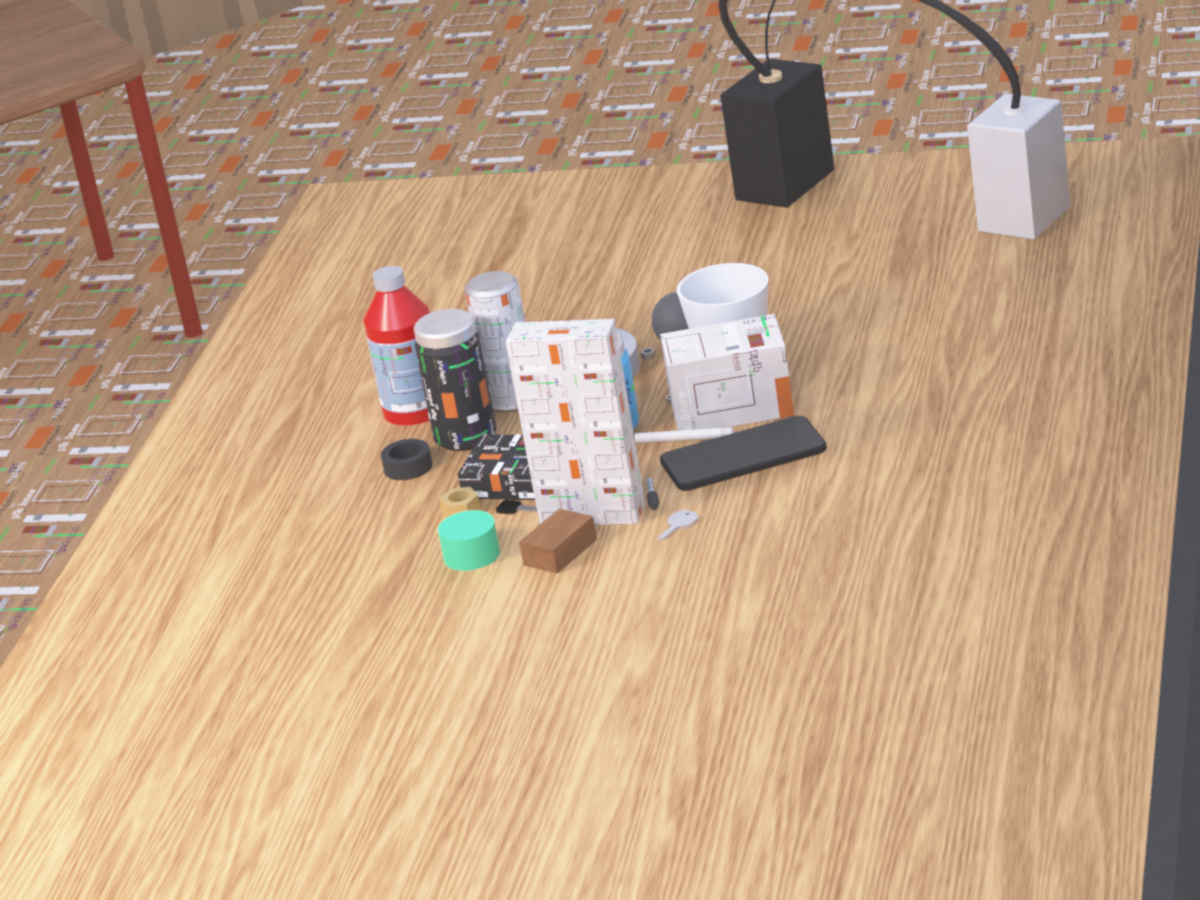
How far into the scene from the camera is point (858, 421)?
3009 millimetres

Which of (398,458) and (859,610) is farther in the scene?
(398,458)

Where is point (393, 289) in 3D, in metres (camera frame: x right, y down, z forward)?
(-0.202, -0.157, 3.087)

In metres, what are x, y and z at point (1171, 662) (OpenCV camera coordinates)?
(0.402, 0.149, 2.224)

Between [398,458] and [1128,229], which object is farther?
[1128,229]

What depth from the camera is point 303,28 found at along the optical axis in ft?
19.605

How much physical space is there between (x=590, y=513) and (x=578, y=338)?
18.2 centimetres

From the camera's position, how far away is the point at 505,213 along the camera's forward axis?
3.548 metres

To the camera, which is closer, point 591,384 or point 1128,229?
point 591,384

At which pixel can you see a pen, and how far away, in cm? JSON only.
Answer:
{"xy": [681, 435], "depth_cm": 302.2}

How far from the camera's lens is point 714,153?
5182mm

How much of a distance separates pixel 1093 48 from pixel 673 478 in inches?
101.92

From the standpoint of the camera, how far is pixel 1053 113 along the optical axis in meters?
3.274

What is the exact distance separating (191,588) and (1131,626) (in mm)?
870

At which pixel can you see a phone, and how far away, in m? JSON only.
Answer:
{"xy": [742, 453], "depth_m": 2.972}

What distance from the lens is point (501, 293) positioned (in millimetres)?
3067

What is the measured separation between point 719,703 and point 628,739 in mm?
85

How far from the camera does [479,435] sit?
3.066 metres

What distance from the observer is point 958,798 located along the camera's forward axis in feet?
8.072
